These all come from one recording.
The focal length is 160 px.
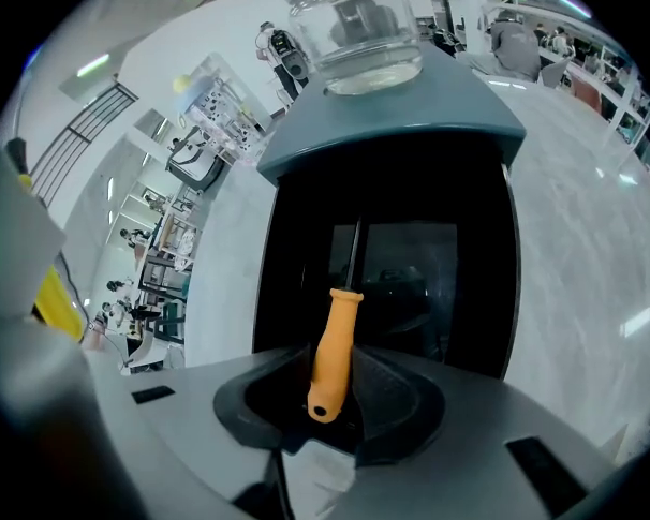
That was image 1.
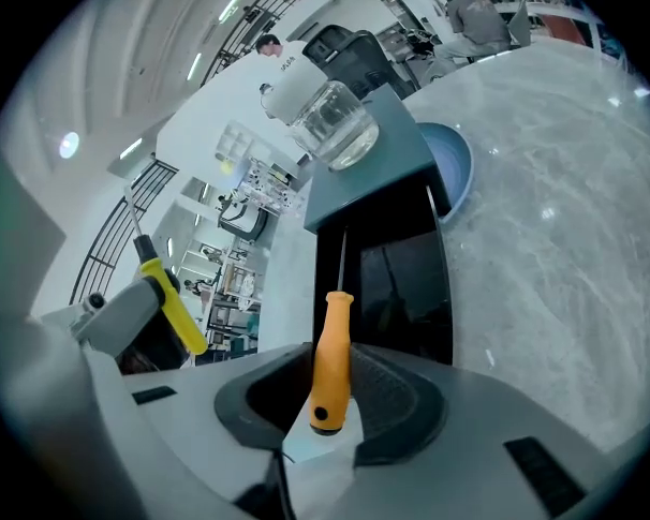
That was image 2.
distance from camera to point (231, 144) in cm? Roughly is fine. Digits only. 296
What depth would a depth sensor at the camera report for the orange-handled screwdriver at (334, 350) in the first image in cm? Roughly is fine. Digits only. 9
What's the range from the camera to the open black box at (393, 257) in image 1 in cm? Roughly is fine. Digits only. 14
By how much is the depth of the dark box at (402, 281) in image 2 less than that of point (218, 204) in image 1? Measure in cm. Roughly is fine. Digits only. 19
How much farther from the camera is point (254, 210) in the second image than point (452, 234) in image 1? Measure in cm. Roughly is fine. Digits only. 354
